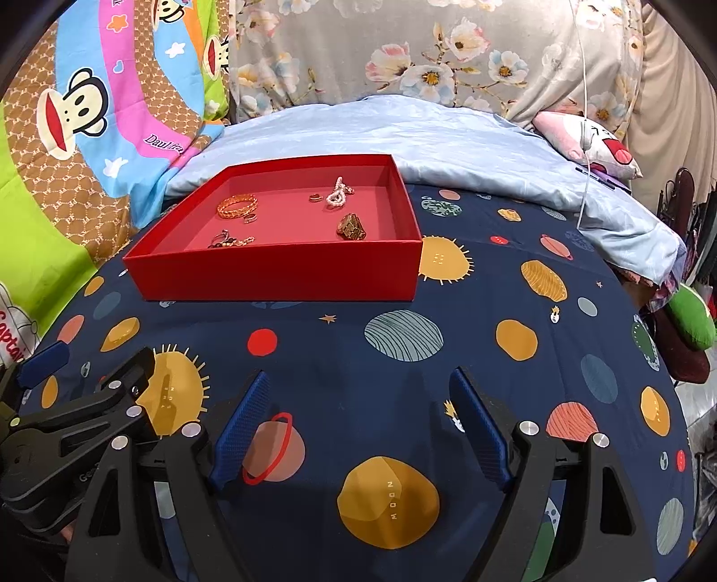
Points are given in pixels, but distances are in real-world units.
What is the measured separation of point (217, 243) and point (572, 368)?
1.109 ft

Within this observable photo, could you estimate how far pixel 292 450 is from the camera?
0.407 feet

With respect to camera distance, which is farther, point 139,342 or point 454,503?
point 139,342

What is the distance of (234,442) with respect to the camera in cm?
7.2

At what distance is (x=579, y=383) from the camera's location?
0.461ft

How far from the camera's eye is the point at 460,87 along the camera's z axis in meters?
0.802

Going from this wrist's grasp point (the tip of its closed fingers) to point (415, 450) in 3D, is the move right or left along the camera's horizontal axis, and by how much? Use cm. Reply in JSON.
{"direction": "right", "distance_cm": 2.7}

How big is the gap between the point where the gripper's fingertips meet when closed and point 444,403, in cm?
5.1

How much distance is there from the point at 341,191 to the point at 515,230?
0.219 metres

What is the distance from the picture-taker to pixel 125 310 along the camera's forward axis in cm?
19.6

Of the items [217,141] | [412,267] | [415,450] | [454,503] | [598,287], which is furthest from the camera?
[217,141]

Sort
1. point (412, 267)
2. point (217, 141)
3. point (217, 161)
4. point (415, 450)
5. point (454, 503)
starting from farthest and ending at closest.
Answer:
point (217, 141) > point (217, 161) > point (412, 267) > point (415, 450) > point (454, 503)

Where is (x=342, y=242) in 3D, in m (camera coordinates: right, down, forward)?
(-0.010, -0.035, 0.163)

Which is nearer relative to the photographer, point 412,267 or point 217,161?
point 412,267

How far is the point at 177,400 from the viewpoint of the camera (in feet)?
0.456

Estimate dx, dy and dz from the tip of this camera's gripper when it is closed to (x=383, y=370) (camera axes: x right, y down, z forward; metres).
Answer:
(0.012, 0.004, 0.029)

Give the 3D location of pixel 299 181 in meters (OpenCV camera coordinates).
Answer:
(-0.085, -0.169, 0.360)

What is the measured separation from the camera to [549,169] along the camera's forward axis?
44.8 centimetres

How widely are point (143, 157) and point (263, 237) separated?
1.386 feet

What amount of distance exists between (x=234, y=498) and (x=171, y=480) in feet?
0.264

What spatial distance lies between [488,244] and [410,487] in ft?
0.775

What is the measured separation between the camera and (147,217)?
351mm

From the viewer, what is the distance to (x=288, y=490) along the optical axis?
0.108 meters

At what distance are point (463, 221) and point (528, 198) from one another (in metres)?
0.172

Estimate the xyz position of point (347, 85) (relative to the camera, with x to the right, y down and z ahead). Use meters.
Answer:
(-0.052, -0.869, 0.865)

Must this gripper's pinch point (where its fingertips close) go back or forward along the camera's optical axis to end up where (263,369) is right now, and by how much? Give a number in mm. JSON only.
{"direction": "forward", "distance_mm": 30}

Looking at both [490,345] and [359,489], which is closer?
[359,489]
